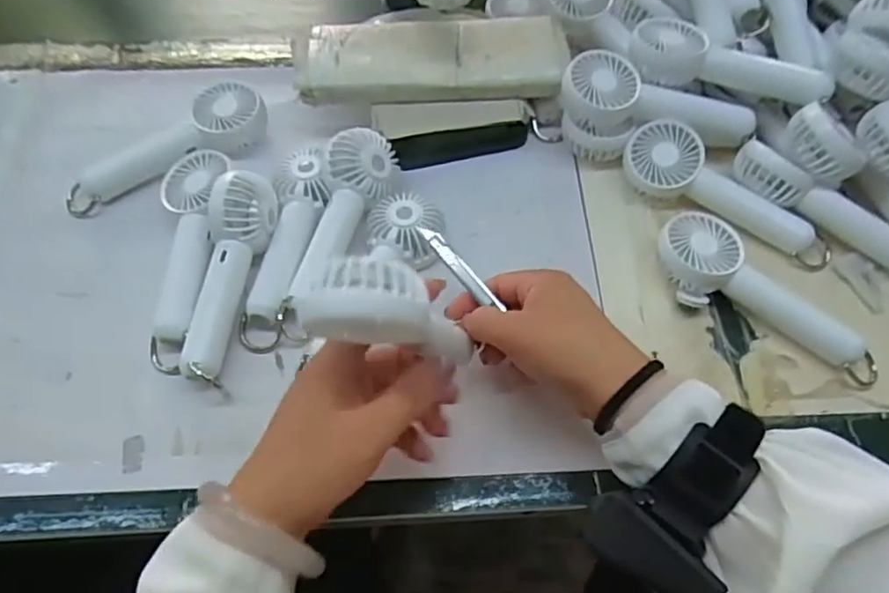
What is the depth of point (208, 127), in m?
0.472
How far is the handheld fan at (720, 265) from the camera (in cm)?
42.1
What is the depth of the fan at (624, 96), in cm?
46.5
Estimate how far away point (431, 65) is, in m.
0.490
